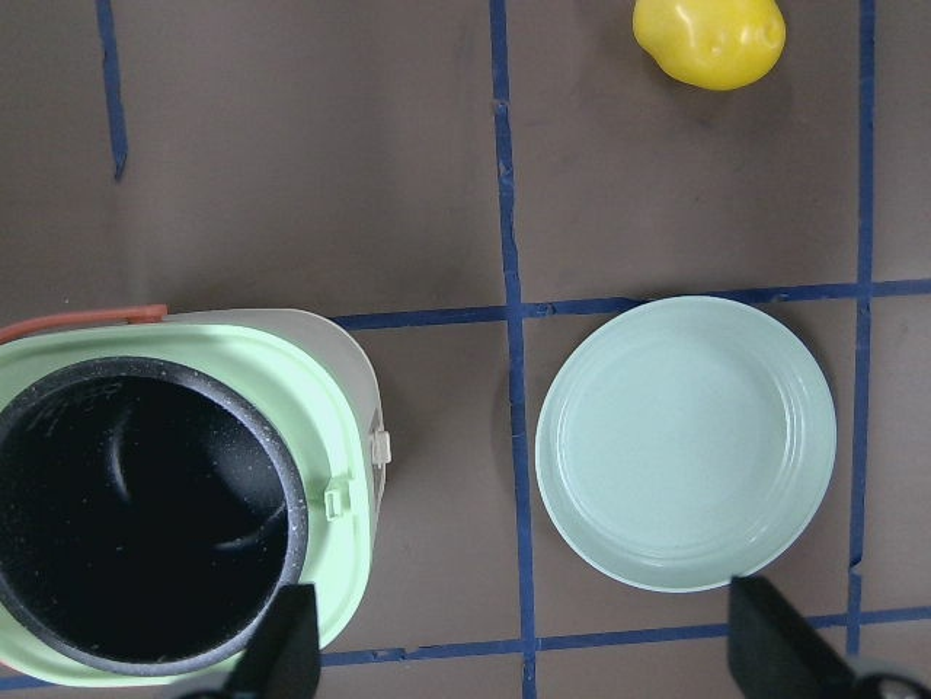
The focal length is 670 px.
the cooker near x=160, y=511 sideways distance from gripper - 18.9 cm left
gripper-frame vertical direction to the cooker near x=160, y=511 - down
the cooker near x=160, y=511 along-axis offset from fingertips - 22.1 cm
